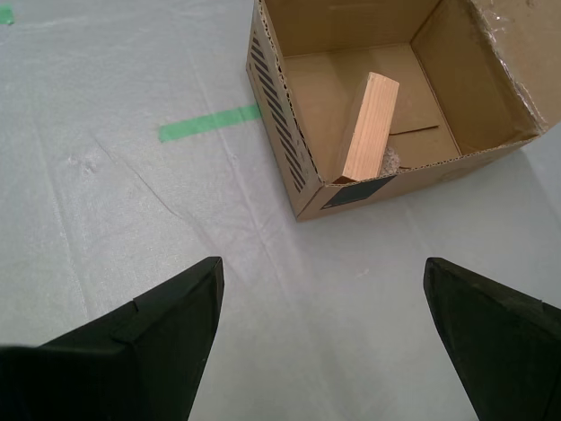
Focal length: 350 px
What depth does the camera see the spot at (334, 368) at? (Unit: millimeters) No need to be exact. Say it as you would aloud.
three hundred thirty-five millimetres
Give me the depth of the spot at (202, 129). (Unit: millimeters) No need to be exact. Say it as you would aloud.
three hundred eighty-six millimetres
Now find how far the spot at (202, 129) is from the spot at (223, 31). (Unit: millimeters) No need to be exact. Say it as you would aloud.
one hundred thirty-seven millimetres
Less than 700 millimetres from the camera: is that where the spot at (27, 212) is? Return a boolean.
true
